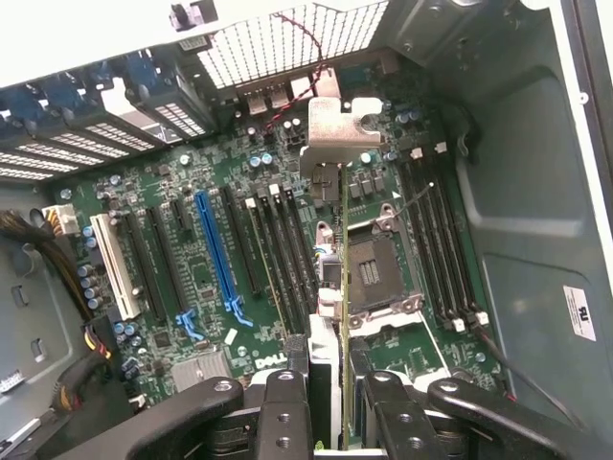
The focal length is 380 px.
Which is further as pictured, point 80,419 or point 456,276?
point 456,276

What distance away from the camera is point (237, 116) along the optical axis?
29.8 cm

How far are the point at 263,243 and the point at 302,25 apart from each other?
0.162 meters

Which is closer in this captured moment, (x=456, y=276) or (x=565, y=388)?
(x=565, y=388)

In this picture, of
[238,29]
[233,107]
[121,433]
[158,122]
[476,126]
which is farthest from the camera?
[233,107]

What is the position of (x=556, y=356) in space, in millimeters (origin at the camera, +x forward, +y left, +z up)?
(247, -166, -80)

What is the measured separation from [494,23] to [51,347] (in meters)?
0.349

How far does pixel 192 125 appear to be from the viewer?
0.863 feet

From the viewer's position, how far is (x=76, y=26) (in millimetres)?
154

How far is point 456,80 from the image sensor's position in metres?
0.273

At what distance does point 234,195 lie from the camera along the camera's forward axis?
307 millimetres

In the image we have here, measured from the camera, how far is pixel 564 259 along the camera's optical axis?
21.5 cm

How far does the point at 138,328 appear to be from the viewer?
1.022ft

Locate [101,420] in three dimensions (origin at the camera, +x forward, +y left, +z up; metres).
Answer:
(0.256, 0.140, -0.127)

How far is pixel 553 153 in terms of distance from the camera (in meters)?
0.202

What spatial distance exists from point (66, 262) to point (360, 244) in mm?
233

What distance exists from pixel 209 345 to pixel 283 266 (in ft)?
0.301

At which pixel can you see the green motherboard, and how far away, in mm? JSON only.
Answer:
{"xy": [192, 240], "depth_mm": 309}
